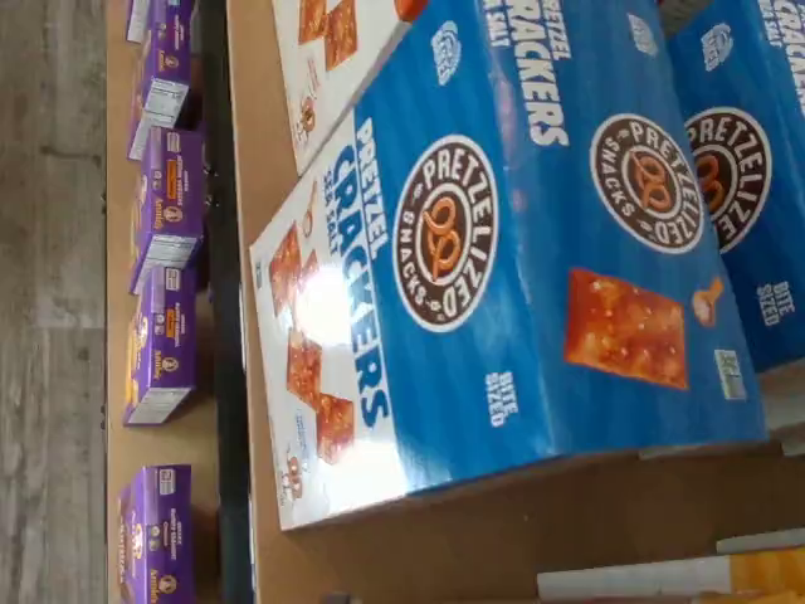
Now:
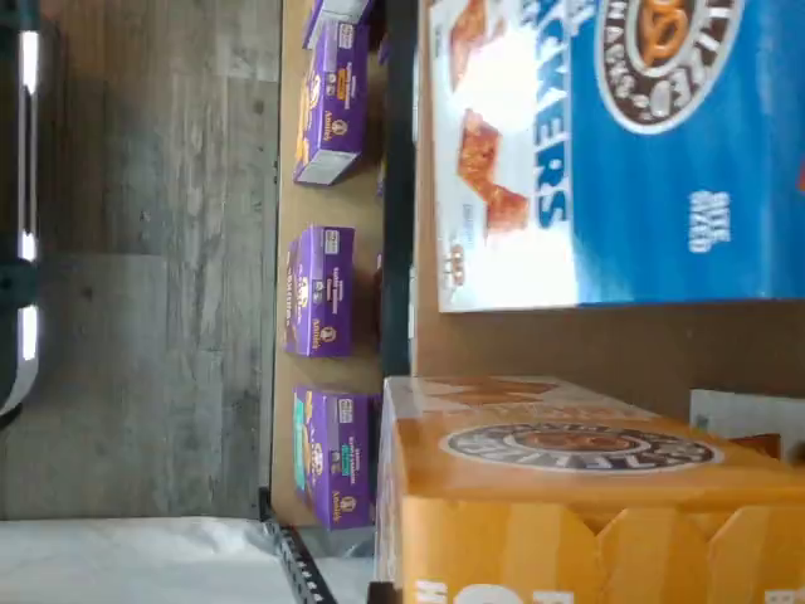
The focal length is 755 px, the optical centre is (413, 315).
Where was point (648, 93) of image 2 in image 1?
[440, 299]
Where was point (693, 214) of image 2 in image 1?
[489, 393]
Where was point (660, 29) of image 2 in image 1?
[441, 247]
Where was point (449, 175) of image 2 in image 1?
[280, 390]
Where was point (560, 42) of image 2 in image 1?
[363, 264]
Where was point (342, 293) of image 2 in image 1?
[181, 536]
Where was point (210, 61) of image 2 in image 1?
[30, 313]
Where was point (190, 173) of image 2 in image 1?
[6, 428]
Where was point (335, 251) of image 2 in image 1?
[170, 491]
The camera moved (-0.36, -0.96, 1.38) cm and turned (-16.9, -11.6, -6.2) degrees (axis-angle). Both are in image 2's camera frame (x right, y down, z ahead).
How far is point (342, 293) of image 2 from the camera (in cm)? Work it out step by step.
In image 1: (181, 536)
Lens distortion: small
With the camera's turn undone = (181, 536) rotated by (16.9, 11.6, 6.2) degrees = (337, 287)
Disparity in y = 287 - 293 = -6 px, too small to triangulate
Depth by eye ≈ 79.9 cm
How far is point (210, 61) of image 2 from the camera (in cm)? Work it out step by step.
In image 1: (30, 313)
Lens distortion: small
With the camera's turn undone = (30, 313) rotated by (16.9, 11.6, 6.2) degrees = (207, 59)
Disparity in x = 207 - 210 = -3 px, too small to triangulate
Depth by eye ≈ 104.1 cm
